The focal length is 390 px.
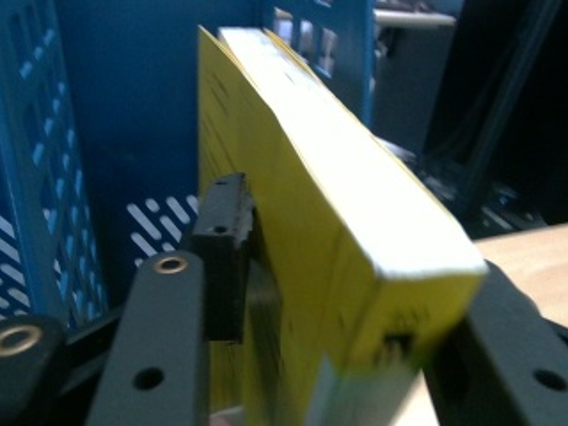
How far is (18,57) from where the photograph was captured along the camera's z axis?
90 millimetres

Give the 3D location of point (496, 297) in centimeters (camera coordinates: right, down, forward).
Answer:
(3.7, 1.5, 6.8)

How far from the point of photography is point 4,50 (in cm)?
7.8

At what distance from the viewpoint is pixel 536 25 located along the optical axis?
1.19 metres

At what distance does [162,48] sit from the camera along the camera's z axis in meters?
0.17

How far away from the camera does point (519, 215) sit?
1.50m

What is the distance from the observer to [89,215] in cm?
18.4

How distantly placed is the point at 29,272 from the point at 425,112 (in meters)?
1.81

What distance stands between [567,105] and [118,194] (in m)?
1.49

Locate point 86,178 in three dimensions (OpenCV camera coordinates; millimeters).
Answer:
(-97, -17, 186)

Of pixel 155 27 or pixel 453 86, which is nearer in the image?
pixel 155 27

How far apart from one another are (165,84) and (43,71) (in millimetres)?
66

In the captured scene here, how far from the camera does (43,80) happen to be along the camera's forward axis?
11.3cm

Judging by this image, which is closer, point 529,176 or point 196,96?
point 196,96

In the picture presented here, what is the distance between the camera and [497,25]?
4.439 feet

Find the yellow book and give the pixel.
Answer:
(315, 231)

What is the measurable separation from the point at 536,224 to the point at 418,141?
0.60 metres

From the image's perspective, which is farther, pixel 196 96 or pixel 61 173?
pixel 196 96
